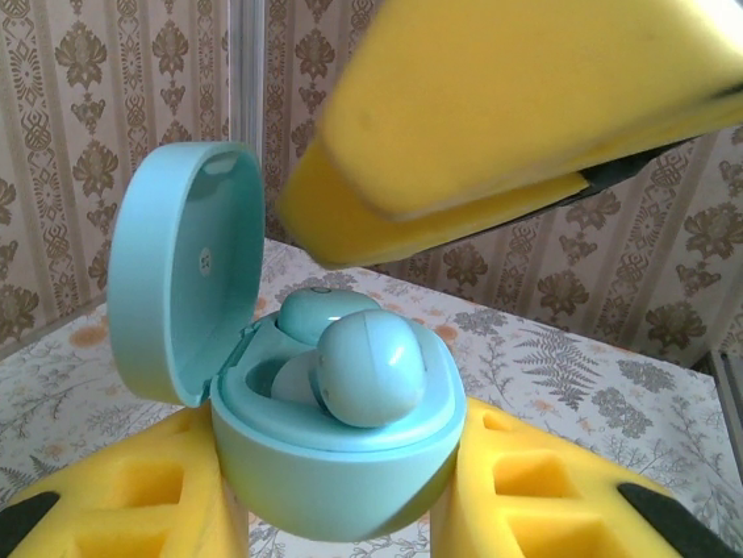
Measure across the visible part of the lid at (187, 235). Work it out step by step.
Actual size ≈ 4.1 cm
Edges: (171, 403), (197, 142)
Apparent size = √((197 − 171)² + (403 − 142)²) = 262 px
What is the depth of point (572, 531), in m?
0.062
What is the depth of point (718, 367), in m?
0.621
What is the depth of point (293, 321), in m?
0.096
